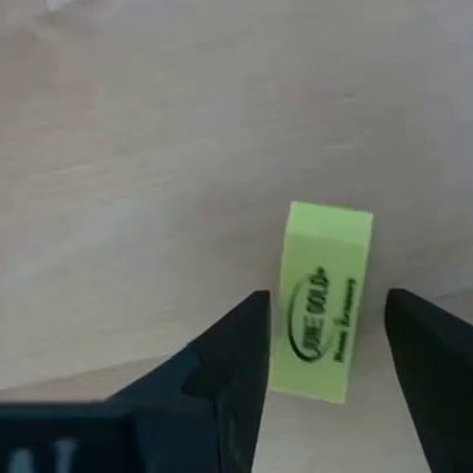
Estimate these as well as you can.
### Please report the left/right offset of the small yellow-green eraser located at 325,302 from the gripper. Use cm.
left: 0.4 cm

### how much up/down does the arm need to go, in the tool frame, to face the small yellow-green eraser located at 325,302 straight on
Use cm.
up: 0.5 cm

### How far is the small yellow-green eraser located at 325,302 from where the picture was taken? Use cm.
10.3 cm

